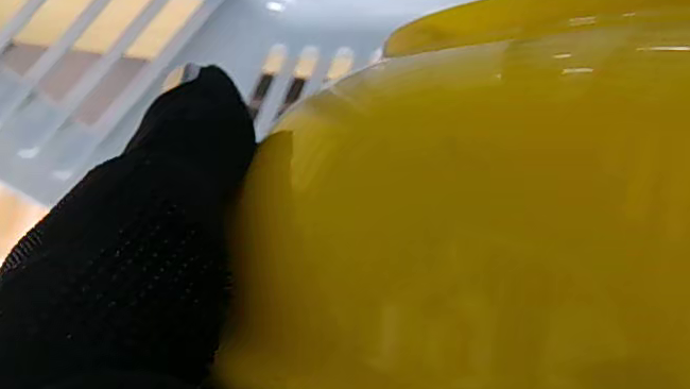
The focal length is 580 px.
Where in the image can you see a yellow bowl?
(596, 263)

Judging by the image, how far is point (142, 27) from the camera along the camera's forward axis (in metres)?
0.250

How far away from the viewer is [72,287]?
0.065 meters

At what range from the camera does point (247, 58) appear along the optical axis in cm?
28.4

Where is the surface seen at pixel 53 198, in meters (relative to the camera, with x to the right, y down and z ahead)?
(-0.138, 0.002, 0.261)

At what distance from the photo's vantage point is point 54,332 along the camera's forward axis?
0.062 meters

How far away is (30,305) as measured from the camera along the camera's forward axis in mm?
63

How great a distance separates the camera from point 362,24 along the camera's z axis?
0.889ft

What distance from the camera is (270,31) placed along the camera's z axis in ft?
0.940

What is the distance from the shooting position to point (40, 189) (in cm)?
25.7

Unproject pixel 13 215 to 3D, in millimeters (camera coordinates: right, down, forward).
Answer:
(-360, 23, 591)
